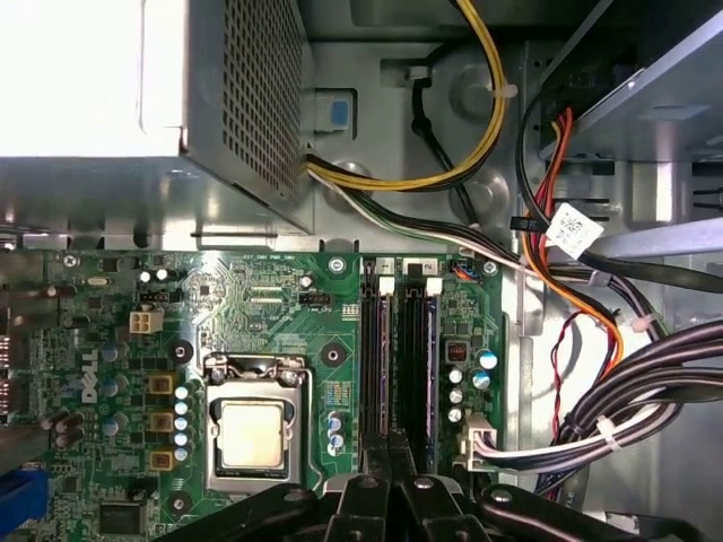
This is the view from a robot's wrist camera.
Q: Depth ordering question: the processor socket at pixel (251, 431) in front of the power supply at pixel (227, 102) relative to the camera? (yes/no)
A: No.
Q: If I'm looking through this camera, how far away is the spot at pixel (369, 259)? Give it in mm.
A: 213 mm.
Q: Which of the spot at pixel (159, 33) and the spot at pixel (680, 482) is at the greater distance from the camera?
A: The spot at pixel (680, 482).
Q: How far off is the motherboard at pixel (261, 298) from whoever took this picture? Give it in mm.
A: 217 mm.
Q: Work out how far the ram at pixel (386, 361) is from the camera's viewpoint. Give it in mm.
A: 210 mm.
Q: Pick the nearer of the spot at pixel (285, 97) and the spot at pixel (440, 177).
A: The spot at pixel (285, 97).
